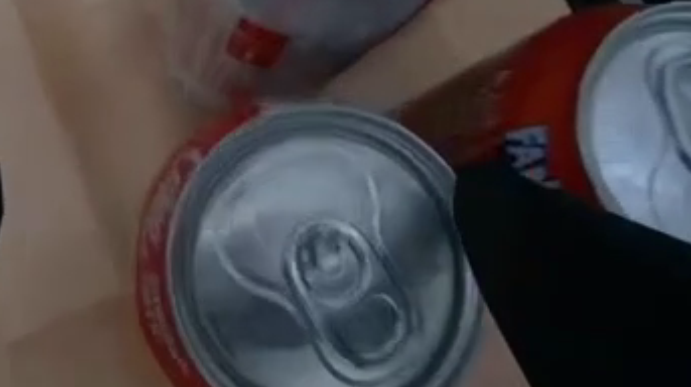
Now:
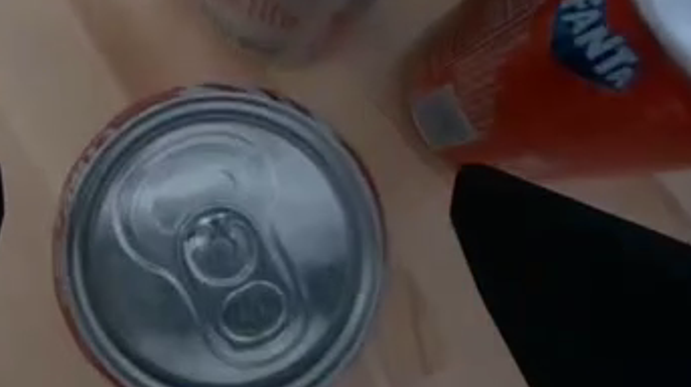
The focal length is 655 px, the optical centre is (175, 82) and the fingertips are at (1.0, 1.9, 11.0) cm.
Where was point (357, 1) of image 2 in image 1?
[309, 86]
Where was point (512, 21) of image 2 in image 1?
[458, 138]
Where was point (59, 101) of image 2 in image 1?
out of view
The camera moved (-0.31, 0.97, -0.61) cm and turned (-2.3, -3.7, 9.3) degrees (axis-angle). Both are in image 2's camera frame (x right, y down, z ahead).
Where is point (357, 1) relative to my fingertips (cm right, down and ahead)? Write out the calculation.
Match in image 1: (309, 86)
Lens distortion: small
With the camera's turn undone = (309, 86) rotated by (2.3, 3.7, -9.3) degrees = (350, 34)
Disparity in y = 34 − 1 = 33 px
Pixels from centre = 34 − 82 = -48 px
Depth = (focal length × move down − pixels from centre × move ahead) / disparity = (655 × 0.97 − (-48) × (-0.61)) / 33 = (635.35 − 29.28) / 33 = 606.07 / 33 = 18.4 cm
Right of the camera = (x − centre x) × depth / focal length = (357 − 175) × 18.4 / 655 = 5.1 cm
Down from the camera = (y − centre y) × depth / focal length = (1 − 82) × 18.4 / 655 = -2.3 cm
From the fingertips = (right, down, depth) − fingertips = (5.1, -2.3, 18.4) − (1.0, 1.9, 11.0) = (4.1, -4.2, 7.4) cm
Between the fingers? no
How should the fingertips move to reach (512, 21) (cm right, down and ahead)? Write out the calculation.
Match in image 1: (458, 138)
Lens distortion: small
With the camera's turn undone = (458, 138) rotated by (2.3, 3.7, -9.3) degrees = (513, 62)
Disparity in y = 62 − 21 = 41 px
Pixels from centre = 62 − 82 = -20 px
Depth = (focal length × move down − pixels from centre × move ahead) / disparity = (655 × 0.97 − (-20) × (-0.61)) / 41 = (635.35 − 12.2) / 41 = 623.15 / 41 = 15.2 cm
Right of the camera = (x − centre x) × depth / focal length = (512 − 175) × 15.2 / 655 = 7.8 cm
Down from the camera = (y − centre y) × depth / focal length = (21 − 82) × 15.2 / 655 = -1.4 cm
From the fingertips = (right, down, depth) − fingertips = (7.8, -1.4, 15.2) − (1.0, 1.9, 11.0) = (6.8, -3.3, 4.2) cm
Between the fingers? no
